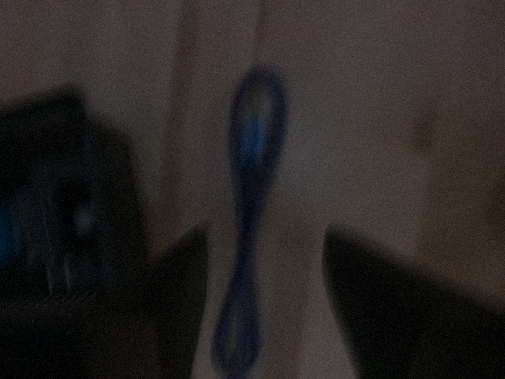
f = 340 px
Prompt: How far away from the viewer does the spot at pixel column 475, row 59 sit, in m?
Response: 0.152 meters

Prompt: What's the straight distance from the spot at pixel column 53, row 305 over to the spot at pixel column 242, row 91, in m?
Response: 0.165 meters

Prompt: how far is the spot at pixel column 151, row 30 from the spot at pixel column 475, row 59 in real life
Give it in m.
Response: 0.160 meters

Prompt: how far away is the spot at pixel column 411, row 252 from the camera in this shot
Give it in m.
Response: 0.162 meters

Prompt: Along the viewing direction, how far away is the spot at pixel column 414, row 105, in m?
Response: 0.158 meters

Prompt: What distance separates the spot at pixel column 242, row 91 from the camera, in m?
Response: 0.171 meters

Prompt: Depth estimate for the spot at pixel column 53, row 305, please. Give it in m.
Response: 0.197 meters

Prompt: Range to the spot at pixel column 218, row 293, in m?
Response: 0.185 meters

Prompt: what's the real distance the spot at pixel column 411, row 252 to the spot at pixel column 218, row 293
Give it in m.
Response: 0.100 meters

